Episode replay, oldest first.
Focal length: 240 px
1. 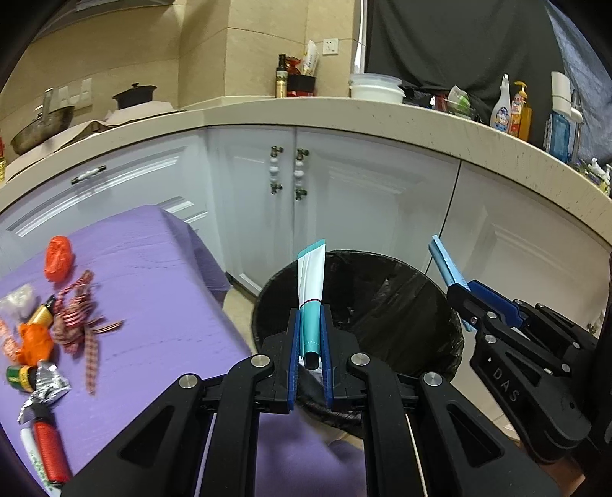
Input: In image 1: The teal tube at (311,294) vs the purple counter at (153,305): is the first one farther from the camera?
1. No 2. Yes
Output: 1. No
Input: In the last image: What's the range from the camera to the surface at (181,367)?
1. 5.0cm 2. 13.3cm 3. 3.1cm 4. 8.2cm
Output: 2. 13.3cm
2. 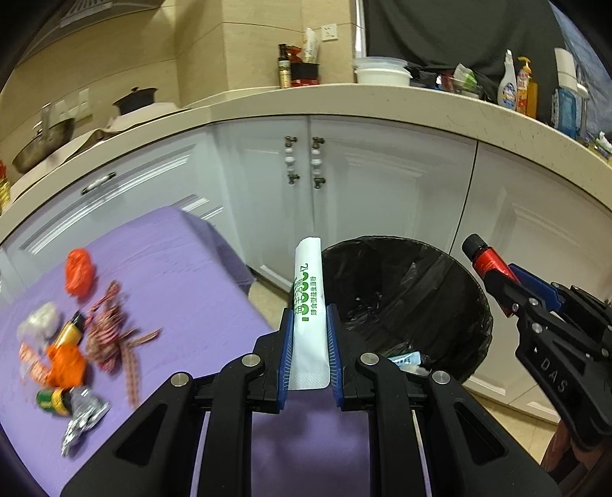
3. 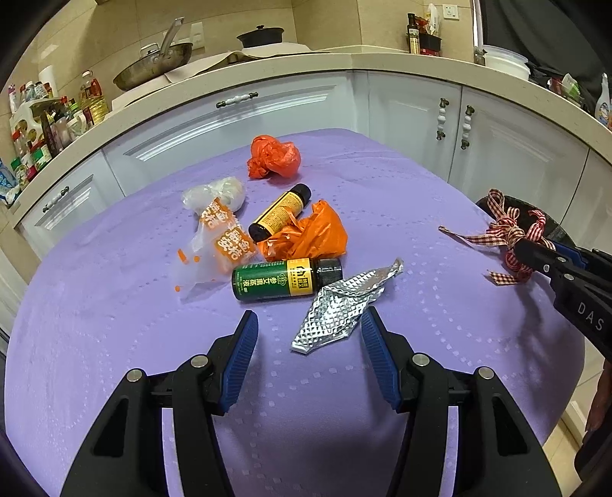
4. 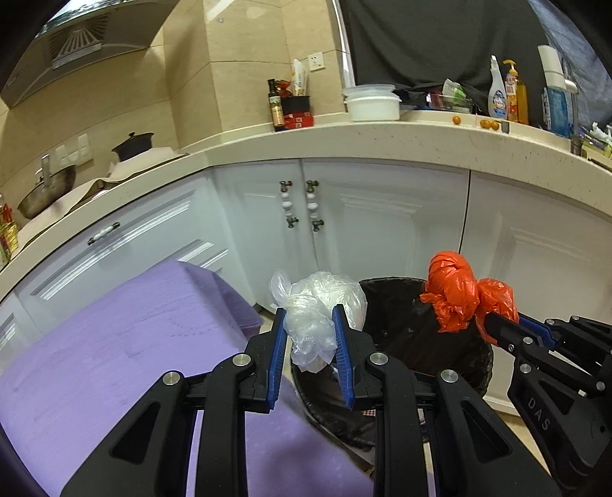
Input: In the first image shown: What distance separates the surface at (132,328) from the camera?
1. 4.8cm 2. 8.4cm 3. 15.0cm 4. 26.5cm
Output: 3. 15.0cm
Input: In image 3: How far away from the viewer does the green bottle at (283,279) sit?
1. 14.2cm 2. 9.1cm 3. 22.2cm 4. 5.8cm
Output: 1. 14.2cm
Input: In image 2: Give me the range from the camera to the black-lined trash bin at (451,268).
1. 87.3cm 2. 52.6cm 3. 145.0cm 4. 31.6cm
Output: 4. 31.6cm
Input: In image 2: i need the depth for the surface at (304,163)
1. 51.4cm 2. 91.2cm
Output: 1. 51.4cm
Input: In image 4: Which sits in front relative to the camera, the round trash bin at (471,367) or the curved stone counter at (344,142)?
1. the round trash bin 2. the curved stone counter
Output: 1. the round trash bin
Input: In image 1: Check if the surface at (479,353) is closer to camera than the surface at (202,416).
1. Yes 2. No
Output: 2. No
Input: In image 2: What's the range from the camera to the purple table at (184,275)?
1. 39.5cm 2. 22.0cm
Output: 2. 22.0cm
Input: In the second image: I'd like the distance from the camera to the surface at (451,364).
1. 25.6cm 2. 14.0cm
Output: 1. 25.6cm
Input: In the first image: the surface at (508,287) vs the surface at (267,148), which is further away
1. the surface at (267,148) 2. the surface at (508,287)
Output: 1. the surface at (267,148)
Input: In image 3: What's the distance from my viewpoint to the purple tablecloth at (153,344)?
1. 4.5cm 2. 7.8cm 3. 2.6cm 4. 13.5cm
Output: 4. 13.5cm
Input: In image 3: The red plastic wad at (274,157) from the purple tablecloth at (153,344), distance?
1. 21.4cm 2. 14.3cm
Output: 1. 21.4cm
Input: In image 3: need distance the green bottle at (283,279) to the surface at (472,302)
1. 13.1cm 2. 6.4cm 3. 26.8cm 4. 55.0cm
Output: 1. 13.1cm
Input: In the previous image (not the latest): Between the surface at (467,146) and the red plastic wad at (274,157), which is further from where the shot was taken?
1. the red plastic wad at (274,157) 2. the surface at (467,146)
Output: 2. the surface at (467,146)
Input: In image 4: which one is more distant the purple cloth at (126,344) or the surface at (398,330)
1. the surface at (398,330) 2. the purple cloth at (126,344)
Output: 1. the surface at (398,330)
